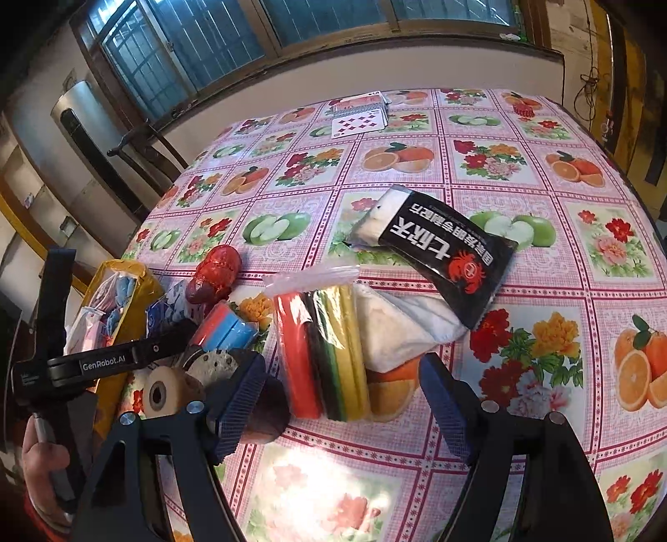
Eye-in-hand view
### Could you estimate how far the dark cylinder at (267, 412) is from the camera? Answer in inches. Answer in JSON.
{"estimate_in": 5.5}

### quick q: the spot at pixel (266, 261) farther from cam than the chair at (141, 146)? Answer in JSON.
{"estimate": false}

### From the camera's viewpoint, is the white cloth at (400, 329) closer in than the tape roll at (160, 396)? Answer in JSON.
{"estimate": false}

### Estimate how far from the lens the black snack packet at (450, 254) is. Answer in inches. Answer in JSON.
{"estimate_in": 6.1}

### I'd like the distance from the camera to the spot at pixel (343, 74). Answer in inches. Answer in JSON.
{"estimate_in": 35.6}

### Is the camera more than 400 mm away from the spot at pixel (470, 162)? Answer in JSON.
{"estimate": false}

